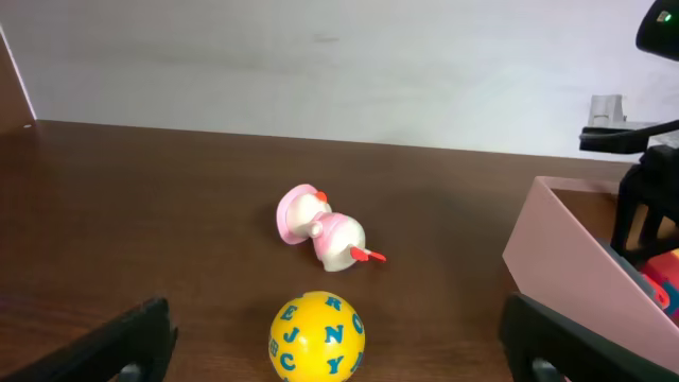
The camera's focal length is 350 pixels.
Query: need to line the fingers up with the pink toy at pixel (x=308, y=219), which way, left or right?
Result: left
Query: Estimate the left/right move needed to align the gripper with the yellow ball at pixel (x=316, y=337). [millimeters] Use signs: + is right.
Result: -15
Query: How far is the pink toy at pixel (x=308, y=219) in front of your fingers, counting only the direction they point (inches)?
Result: 9.1
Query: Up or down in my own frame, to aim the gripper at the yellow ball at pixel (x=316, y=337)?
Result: down
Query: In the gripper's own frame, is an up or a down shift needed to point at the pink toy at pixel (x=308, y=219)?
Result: down
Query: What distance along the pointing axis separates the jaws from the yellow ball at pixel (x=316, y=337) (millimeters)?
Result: 85
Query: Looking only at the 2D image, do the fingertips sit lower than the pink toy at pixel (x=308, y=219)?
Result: yes
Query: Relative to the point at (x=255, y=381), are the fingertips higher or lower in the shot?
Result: higher
